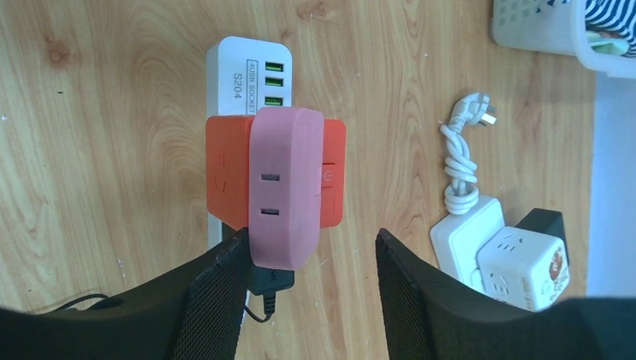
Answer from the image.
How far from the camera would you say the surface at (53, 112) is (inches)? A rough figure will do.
8 in.

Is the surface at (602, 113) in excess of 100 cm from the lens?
No.

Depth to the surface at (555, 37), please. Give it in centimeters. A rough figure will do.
30 cm.

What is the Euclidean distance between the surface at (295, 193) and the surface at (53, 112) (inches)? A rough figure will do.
6 in.

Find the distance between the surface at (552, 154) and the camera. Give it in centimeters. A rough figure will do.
46 cm.

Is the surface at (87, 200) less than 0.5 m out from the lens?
Yes.

